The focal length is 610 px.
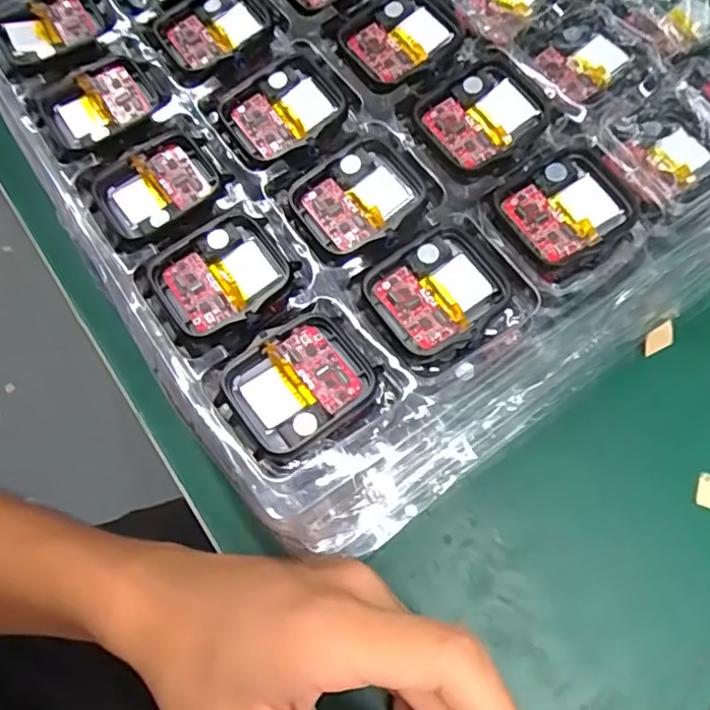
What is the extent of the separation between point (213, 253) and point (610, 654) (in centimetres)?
22.6

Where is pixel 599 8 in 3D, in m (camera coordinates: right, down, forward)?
(0.098, -0.138, 0.244)

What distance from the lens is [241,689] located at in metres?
0.189

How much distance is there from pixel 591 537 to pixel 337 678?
0.455ft

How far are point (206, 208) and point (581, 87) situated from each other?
151mm

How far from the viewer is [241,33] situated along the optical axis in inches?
9.77

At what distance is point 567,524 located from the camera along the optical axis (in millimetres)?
267

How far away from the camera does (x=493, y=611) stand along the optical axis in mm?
258

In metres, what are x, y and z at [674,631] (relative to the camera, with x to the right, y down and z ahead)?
(0.133, 0.115, 0.255)

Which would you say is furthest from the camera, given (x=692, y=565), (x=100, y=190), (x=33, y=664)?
(x=33, y=664)

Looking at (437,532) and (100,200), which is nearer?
(100,200)

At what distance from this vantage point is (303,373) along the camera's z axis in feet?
0.637

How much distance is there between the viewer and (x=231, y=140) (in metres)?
0.233

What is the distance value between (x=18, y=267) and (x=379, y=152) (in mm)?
1100

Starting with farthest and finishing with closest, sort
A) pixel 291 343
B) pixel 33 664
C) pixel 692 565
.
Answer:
pixel 33 664
pixel 692 565
pixel 291 343

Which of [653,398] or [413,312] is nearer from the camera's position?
[413,312]

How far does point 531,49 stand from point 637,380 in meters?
0.153

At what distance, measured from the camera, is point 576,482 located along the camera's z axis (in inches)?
10.67

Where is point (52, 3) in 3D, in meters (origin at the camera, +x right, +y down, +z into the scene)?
(-0.127, -0.148, 0.257)

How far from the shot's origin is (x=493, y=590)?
10.27 inches

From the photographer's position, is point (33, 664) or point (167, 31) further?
point (33, 664)

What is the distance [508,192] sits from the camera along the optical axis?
0.701ft

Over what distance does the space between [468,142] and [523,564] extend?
0.575ft
